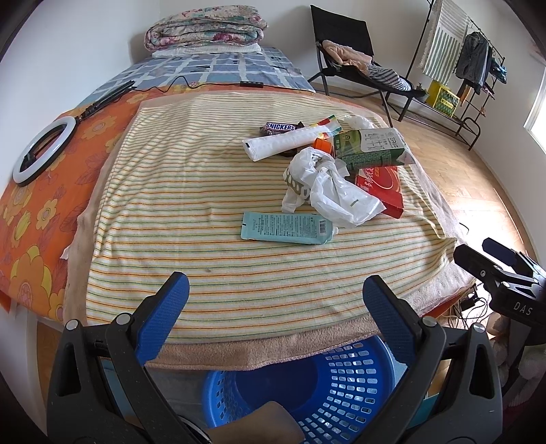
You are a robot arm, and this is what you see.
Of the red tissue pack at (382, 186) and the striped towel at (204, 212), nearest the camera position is the striped towel.
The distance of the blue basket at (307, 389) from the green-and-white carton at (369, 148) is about 47.4 centimetres.
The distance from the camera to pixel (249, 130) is 34.1 centimetres.
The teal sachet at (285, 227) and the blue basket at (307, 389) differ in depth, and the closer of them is the teal sachet.
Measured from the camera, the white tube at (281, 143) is 30.1 centimetres away.
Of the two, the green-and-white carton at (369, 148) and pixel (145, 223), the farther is the green-and-white carton at (369, 148).
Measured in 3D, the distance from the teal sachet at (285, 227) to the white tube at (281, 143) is 14.1 centimetres.
